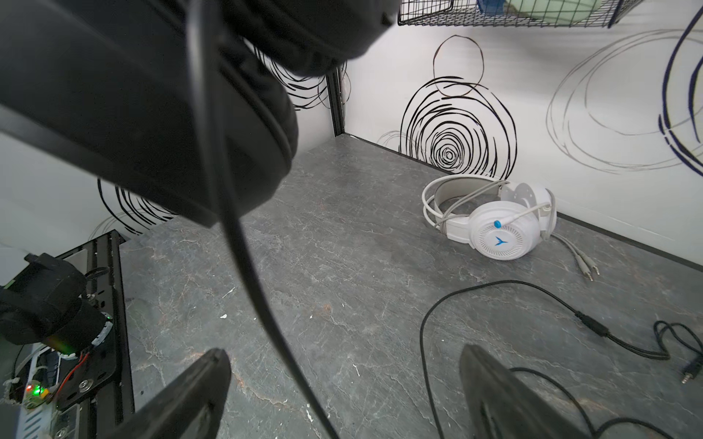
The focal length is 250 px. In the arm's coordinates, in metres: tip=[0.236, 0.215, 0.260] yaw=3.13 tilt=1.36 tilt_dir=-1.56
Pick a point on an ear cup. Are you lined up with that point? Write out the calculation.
Ear cup: pixel (506, 243)
Where the gripper would land if lowered straight down: below the picture
Gap right in the picture ≈ 0.236 m
Gap up in the picture ≈ 0.226 m
Picture right, in the arm's axes = (cos(yaw), sin(yaw)) = (cos(3.13), sin(3.13)) = (-1.000, 0.012)
Picture up, in the arm's axes = (-sin(yaw), cos(yaw)) = (-0.012, -1.000)
Move = gap right × picture right + gap up × picture up = 0.236 × (-1.000, 0.012) + 0.226 × (-0.012, -1.000) = (-0.239, -0.223) m
Goal = tip + move = (0.236, 0.215) + (-0.239, -0.223) = (-0.003, -0.008) m
Length of the move = √((-0.239)² + (-0.223)²) = 0.327 m
Lined up (within 0.02 m)? 0.327 ≥ 0.02, so no
